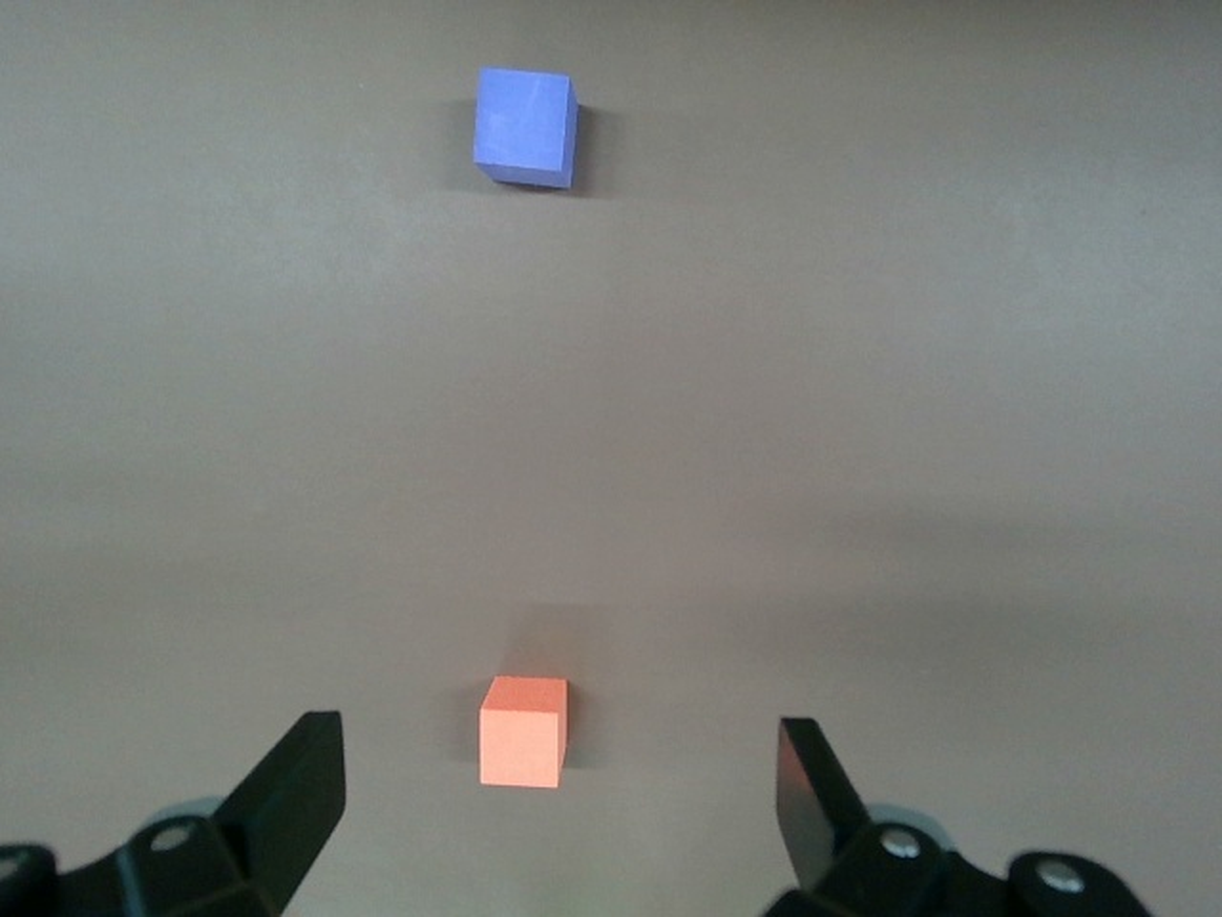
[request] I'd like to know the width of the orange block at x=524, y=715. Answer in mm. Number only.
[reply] 65
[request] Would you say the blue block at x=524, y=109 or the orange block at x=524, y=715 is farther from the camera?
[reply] orange block
